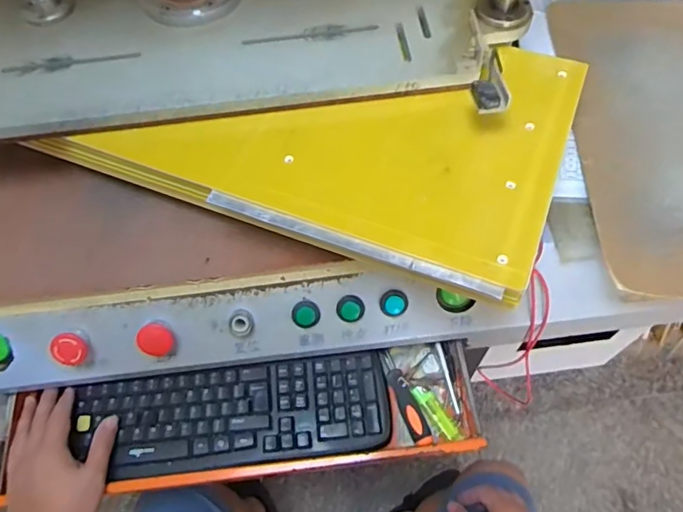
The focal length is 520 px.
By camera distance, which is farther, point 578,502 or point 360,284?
point 578,502

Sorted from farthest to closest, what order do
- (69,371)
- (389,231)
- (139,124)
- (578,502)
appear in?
(578,502)
(69,371)
(139,124)
(389,231)

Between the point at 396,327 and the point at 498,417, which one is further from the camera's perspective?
the point at 498,417

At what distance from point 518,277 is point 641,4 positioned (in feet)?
1.799

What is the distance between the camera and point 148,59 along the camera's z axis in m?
0.592

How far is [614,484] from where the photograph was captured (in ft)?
4.176

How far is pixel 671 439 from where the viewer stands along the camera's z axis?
1.328 m

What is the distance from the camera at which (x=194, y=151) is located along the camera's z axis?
0.547m

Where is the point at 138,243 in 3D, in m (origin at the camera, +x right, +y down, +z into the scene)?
(-0.240, -0.015, 0.618)

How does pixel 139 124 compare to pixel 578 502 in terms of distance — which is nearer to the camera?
pixel 139 124

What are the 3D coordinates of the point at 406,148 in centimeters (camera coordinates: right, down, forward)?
(6.7, -11.1, 54.2)

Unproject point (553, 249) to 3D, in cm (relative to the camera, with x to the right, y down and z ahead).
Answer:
(24.3, -0.7, 59.9)

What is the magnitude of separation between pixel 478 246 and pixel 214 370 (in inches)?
14.28

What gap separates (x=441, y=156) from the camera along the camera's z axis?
53.4cm

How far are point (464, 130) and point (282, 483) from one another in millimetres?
1048

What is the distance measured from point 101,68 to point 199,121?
0.476 feet

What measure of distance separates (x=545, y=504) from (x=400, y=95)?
1102 millimetres

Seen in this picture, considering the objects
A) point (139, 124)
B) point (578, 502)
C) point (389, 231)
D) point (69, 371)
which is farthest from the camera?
point (578, 502)

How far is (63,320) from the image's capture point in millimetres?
593

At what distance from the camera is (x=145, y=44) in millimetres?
606

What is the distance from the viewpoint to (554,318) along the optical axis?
618mm

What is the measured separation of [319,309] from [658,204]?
16.13 inches

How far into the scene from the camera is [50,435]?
22.79 inches
